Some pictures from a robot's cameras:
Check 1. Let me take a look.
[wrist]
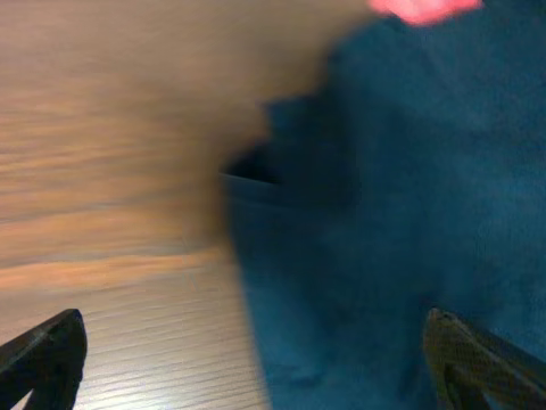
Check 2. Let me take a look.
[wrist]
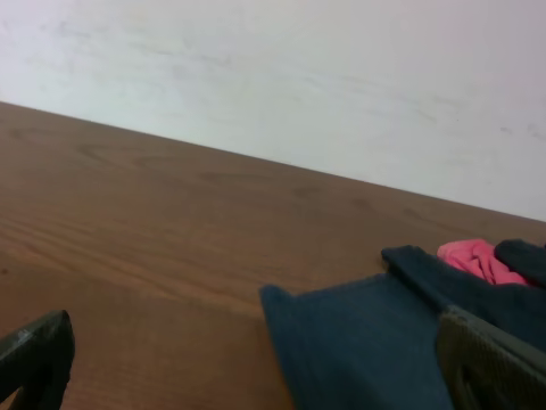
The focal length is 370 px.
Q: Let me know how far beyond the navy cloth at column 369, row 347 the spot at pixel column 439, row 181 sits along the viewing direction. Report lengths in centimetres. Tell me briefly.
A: 29.7 cm, approximately.
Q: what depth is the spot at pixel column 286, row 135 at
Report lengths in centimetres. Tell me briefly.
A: Looks like 59.9 cm.
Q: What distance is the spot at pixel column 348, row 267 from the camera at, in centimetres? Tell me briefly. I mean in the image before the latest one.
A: Depth: 22.2 cm.
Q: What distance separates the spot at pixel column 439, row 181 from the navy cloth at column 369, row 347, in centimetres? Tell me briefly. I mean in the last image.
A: 38.6 cm
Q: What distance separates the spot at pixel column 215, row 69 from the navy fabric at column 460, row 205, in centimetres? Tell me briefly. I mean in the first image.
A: Roughly 17.1 cm in a straight line.
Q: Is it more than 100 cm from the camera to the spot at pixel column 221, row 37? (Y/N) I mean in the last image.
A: N
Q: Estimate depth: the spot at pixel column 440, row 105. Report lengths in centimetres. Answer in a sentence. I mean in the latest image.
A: That's 55.7 cm.
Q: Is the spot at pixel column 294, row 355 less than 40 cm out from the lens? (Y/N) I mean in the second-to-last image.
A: Y
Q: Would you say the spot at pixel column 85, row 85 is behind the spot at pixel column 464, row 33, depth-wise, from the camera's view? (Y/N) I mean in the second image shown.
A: Y
